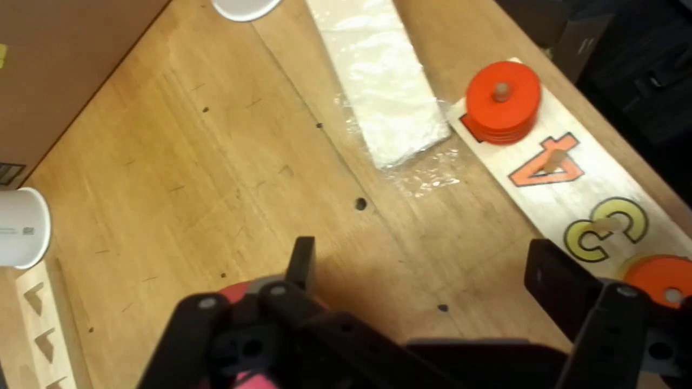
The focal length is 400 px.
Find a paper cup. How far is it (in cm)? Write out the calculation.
Position in the image: (21, 225)
Edges: (25, 187), (25, 269)
Apparent span = 269 - 187 = 82 px
True span ≈ 8.8 cm
Distance from the camera = focal length × true span / apparent span = 400 × 8.8 / 82 = 42.9 cm
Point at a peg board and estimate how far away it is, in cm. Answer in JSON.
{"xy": [567, 196], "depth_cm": 22.4}
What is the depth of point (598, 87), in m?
0.996
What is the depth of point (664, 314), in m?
0.114
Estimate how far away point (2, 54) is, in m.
0.320
